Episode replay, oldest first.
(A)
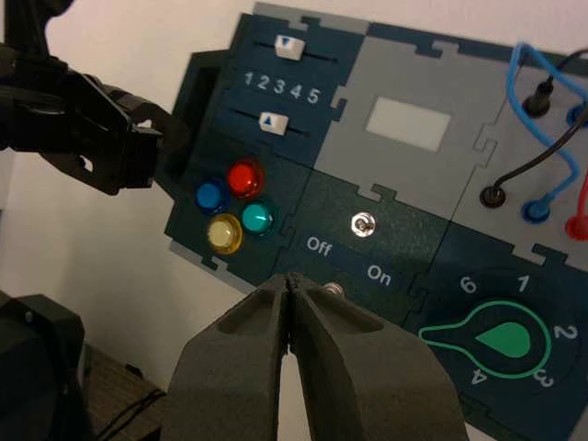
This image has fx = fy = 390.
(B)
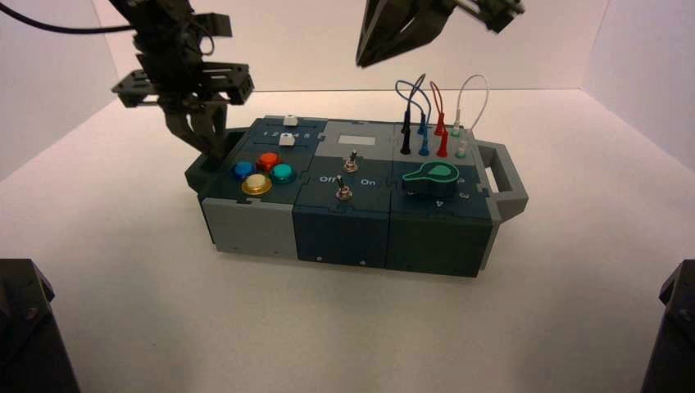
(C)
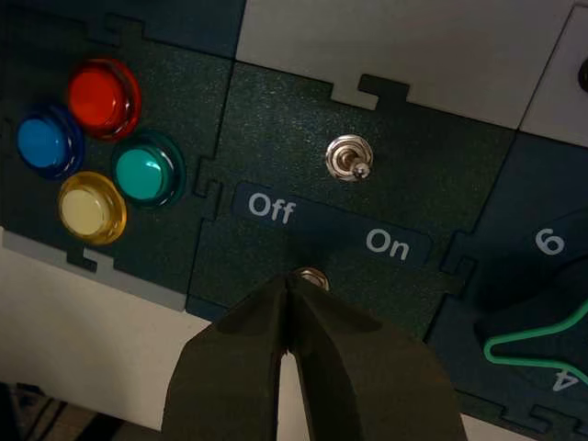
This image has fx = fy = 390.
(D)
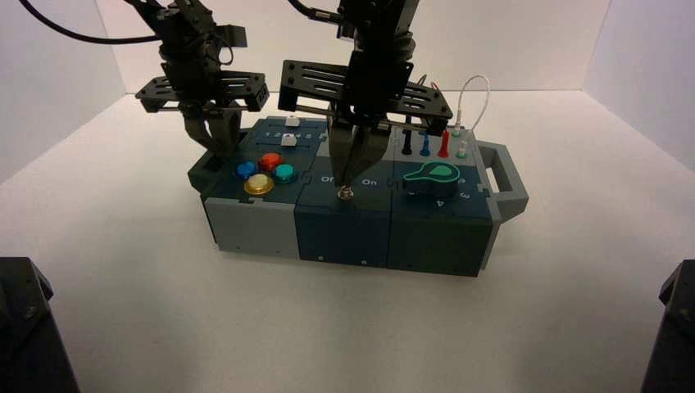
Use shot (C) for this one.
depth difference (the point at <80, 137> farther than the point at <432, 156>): 2.1 cm.
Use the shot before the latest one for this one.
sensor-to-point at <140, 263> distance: 17.1 cm.
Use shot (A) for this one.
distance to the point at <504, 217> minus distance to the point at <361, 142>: -3.9 cm.
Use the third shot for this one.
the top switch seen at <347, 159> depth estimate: 14.4 cm.
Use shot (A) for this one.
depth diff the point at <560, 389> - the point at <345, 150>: -5.8 cm.
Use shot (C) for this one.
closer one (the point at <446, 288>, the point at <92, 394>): The point at <446, 288>.
